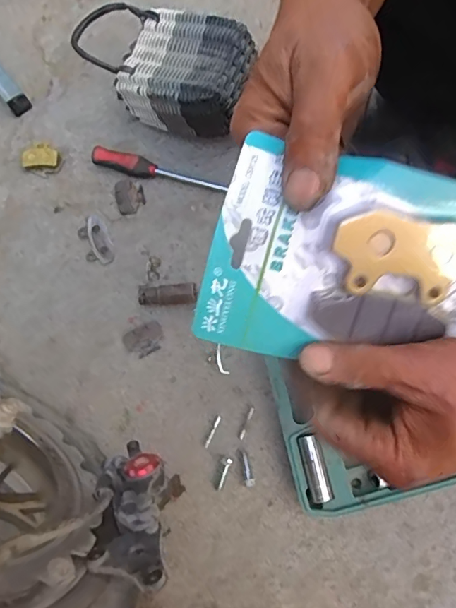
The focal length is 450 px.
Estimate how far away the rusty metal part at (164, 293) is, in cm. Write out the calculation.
Endpoints: (138, 297), (197, 293)
True size ≈ 8.2 cm
Apparent size = √((197 − 138)² + (297 − 293)²) = 59 px
Depth = focal length × true size / apparent size = 450 × 8.2 / 59 = 62.5 cm
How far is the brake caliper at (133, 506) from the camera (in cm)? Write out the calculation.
Endpoints: (135, 440), (130, 580)
True size ≈ 13.5 cm
Apparent size = √((135 − 130)² + (580 − 440)²) = 140 px
Depth = focal length × true size / apparent size = 450 × 13.5 / 140 = 43.4 cm
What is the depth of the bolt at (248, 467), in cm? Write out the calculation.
Endpoints: (244, 451), (250, 487)
True size ≈ 4.7 cm
Apparent size = √((250 − 244)² + (487 − 451)²) = 36 px
Depth = focal length × true size / apparent size = 450 × 4.7 / 36 = 58.8 cm
